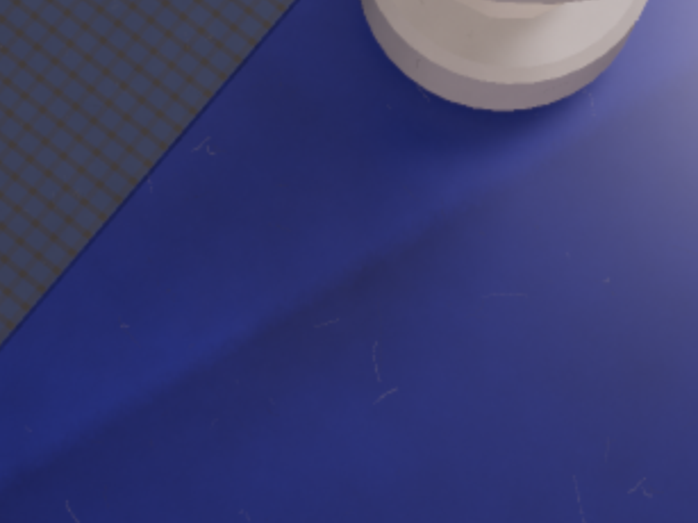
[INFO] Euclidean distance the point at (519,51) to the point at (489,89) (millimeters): 17
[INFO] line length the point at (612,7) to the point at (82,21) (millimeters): 931
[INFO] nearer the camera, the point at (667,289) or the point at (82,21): point at (667,289)
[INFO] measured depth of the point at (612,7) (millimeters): 612
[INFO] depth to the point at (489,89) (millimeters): 616
